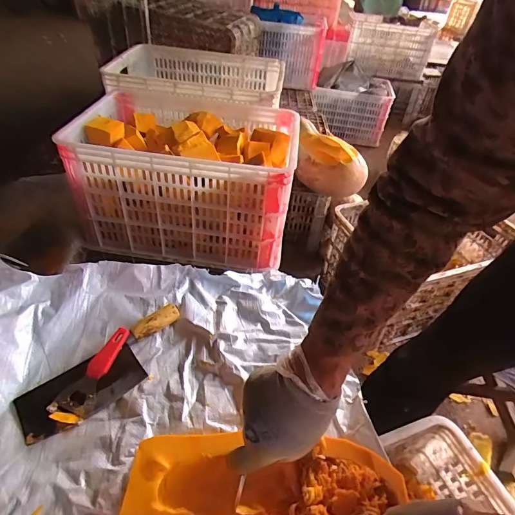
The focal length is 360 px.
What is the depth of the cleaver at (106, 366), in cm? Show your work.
Opposite edges: (19, 423), (179, 314)
True size ~ 29.8 cm
Apparent size = sqrt((179 - 19)**2 + (423 - 314)**2) = 194 px
Distance from the camera = focal length * true size / apparent size = 360 * 29.8 / 194 = 55.3 cm
